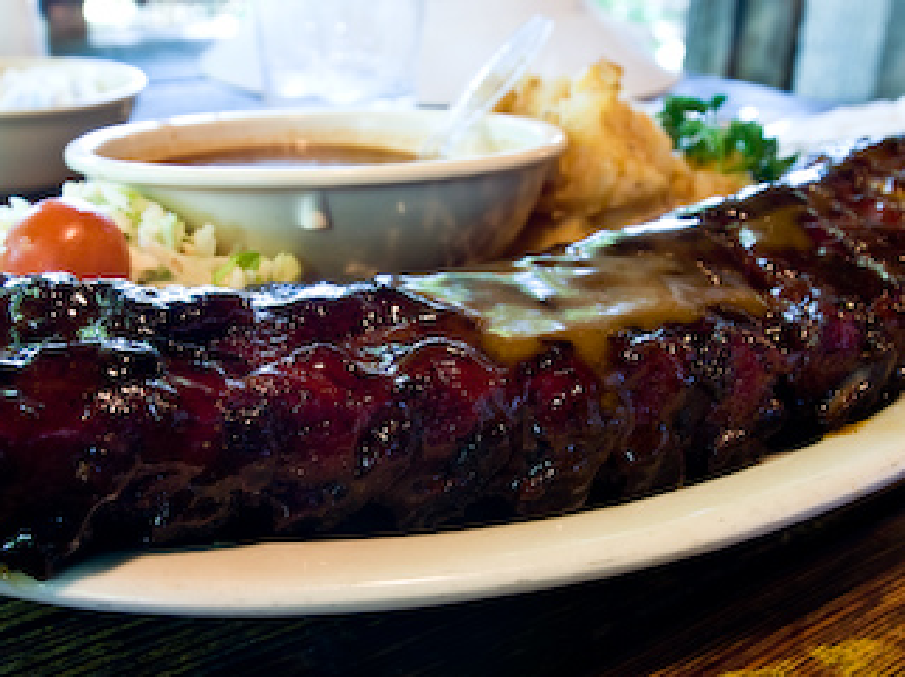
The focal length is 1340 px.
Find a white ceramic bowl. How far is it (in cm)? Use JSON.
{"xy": [335, 195], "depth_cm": 34.3}
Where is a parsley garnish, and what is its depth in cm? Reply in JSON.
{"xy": [720, 139], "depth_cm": 44.4}
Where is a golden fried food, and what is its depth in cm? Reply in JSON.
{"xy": [605, 158], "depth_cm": 39.9}
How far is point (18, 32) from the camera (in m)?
0.602
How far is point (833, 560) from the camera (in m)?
0.271
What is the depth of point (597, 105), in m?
0.409
